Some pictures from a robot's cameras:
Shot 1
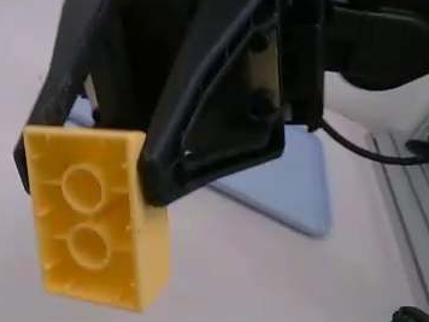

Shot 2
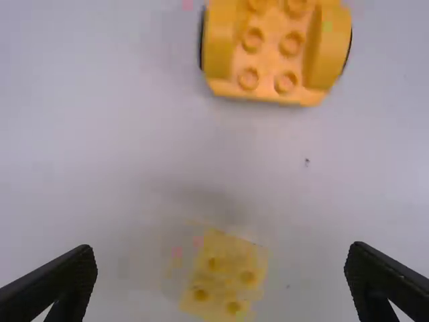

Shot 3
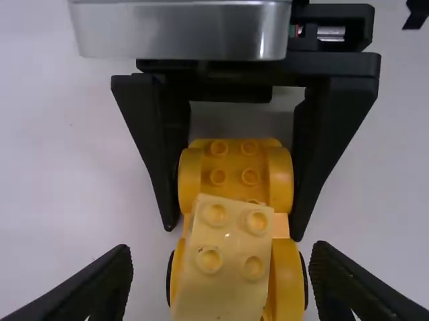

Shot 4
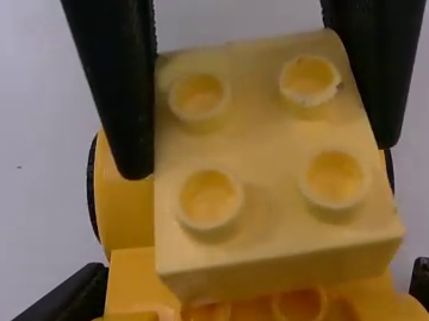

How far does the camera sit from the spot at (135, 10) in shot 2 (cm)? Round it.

13

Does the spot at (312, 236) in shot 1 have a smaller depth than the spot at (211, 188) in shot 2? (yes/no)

no

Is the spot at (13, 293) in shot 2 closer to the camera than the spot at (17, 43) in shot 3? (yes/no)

yes

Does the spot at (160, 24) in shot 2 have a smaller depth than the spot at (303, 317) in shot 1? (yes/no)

yes

